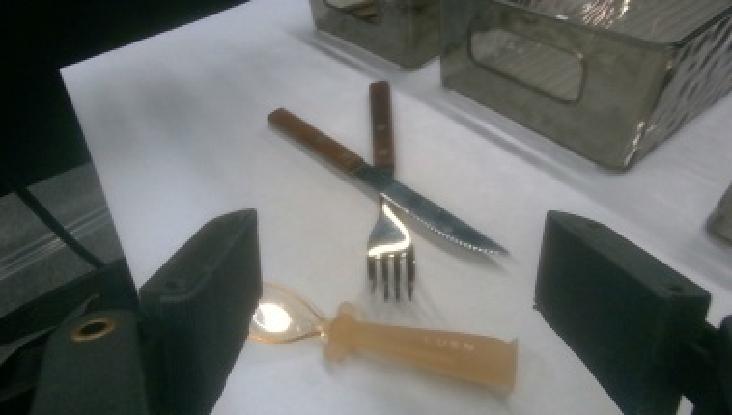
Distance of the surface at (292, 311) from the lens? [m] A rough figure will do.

Its depth is about 0.21 m.

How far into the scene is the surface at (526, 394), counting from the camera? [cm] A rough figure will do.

Its depth is about 17 cm.

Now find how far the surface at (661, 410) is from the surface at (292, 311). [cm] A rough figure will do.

Approximately 16 cm.

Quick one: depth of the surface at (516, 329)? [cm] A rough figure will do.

About 19 cm.

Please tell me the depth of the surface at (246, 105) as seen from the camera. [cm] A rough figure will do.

I'd say 35 cm.

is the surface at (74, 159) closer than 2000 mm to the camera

yes

